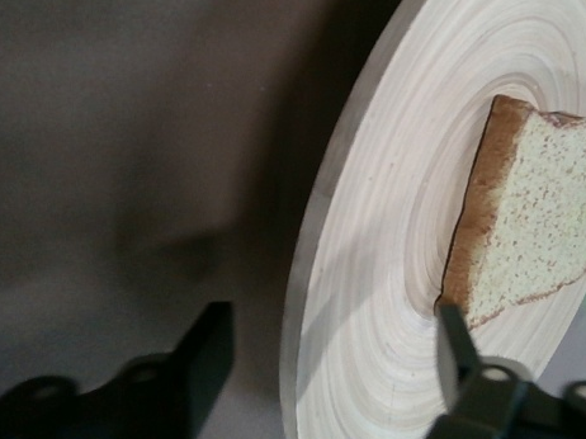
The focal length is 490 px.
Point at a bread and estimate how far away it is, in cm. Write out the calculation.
Location: (544, 183)
Endpoints: (510, 306), (564, 114)
Span in the image = sqrt((564 - 510)^2 + (306 - 114)^2) = 199 px
Physical span: about 10.9 cm
Distance = focal length * physical span / span in the image = 490 * 10.9 / 199 = 26.8 cm
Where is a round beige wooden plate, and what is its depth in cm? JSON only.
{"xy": [535, 6], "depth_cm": 21.6}
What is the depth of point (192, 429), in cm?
12.2
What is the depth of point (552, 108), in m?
0.276
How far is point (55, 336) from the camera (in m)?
0.125
